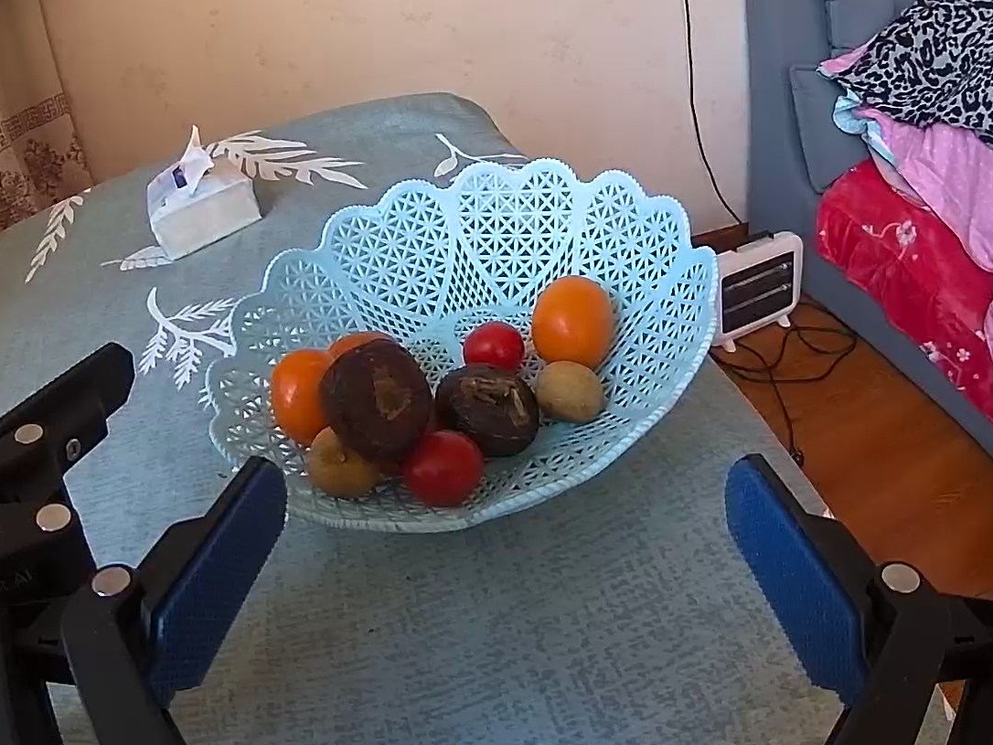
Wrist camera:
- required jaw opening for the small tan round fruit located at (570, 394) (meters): 0.03
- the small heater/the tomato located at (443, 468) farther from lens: small heater
